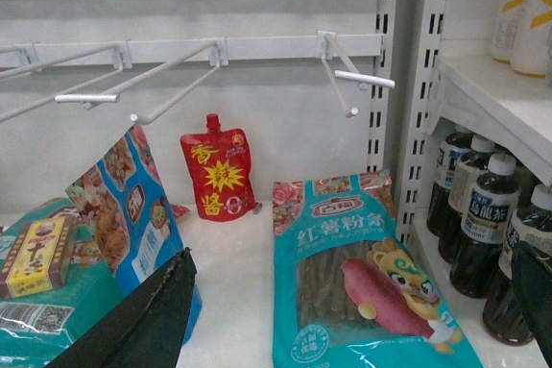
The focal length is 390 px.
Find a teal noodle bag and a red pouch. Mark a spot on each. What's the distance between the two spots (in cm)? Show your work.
Teal noodle bag: pixel (366, 329), depth ≈ 39.2 cm
Red pouch: pixel (218, 159), depth ≈ 59.1 cm
Difference in the image plane ≈ 27.1 cm
Depth difference = 59.1 - 39.2 = 19.9 cm
Straight-line distance = sqrt(difference in the image plane^2 + depth difference^2) = sqrt(27.1^2 + 19.9^2) = 33.6 cm
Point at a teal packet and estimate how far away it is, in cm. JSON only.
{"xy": [41, 324], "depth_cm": 38.6}
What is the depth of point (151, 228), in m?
0.399
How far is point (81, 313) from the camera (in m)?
0.406
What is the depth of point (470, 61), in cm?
55.2
